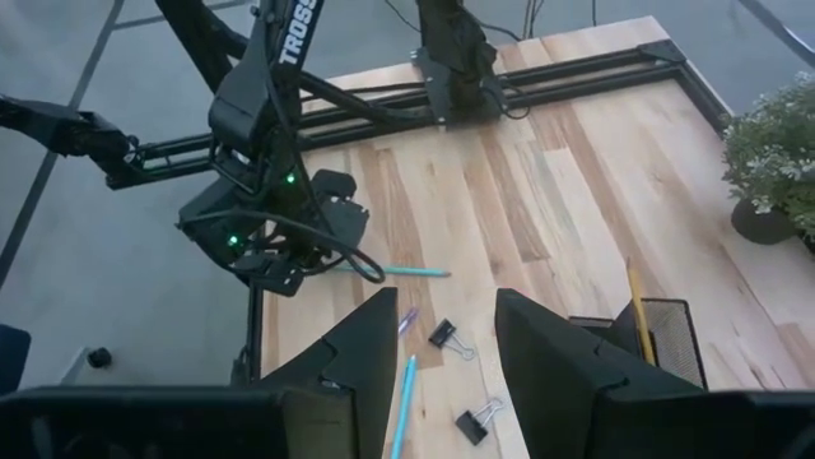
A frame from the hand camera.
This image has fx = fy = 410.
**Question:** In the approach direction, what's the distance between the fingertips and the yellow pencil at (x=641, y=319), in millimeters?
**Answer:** Approximately 263 millimeters.

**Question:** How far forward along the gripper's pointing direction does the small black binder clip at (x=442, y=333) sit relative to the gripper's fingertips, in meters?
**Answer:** 0.347 meters forward.

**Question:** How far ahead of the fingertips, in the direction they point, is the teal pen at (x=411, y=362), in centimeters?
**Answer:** Still 32.4 centimeters.

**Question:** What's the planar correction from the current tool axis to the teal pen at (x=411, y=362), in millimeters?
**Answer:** The gripper should go 7 millimeters left and 274 millimeters down.

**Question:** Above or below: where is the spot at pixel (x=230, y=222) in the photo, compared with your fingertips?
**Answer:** The spot at pixel (x=230, y=222) appears above the fingertips in the photo.

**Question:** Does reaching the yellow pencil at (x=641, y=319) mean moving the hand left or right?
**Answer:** I'd say right.

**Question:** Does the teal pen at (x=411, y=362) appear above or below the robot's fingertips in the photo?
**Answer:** The teal pen at (x=411, y=362) appears below the robot's fingertips in the photo.

